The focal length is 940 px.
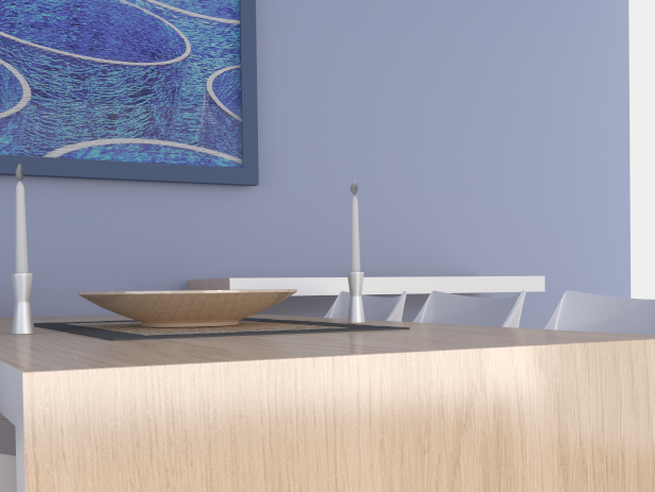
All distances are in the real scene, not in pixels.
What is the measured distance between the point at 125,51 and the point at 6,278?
884mm

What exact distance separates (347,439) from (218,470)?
6.8 inches

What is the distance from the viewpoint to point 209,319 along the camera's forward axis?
2.10 meters

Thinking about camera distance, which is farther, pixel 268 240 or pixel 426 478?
pixel 268 240

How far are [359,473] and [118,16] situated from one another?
8.44 feet

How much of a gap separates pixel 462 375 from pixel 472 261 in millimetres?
2833

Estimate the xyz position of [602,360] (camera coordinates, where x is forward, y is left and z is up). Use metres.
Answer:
(1.38, -0.41, -0.17)

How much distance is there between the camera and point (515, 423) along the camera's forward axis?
1.31 m

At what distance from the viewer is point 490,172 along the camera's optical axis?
4132 millimetres

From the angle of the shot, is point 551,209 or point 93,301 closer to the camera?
point 93,301

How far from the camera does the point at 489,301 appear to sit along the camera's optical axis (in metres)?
2.48

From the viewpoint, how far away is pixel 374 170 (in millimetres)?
3885

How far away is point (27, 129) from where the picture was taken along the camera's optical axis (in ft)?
10.7

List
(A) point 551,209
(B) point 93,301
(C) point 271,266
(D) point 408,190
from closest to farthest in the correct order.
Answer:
1. (B) point 93,301
2. (C) point 271,266
3. (D) point 408,190
4. (A) point 551,209

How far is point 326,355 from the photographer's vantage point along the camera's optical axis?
1204 millimetres

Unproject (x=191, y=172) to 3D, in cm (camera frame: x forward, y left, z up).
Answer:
(349, 49, 26)

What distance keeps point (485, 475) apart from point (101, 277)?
236 centimetres

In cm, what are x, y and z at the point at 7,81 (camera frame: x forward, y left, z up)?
(325, 104, 54)

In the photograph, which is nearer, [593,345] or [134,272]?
[593,345]

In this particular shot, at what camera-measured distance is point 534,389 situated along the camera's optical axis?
1327 mm

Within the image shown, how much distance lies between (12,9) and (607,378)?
101 inches

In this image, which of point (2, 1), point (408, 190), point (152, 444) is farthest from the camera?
point (408, 190)

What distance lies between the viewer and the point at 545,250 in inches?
167
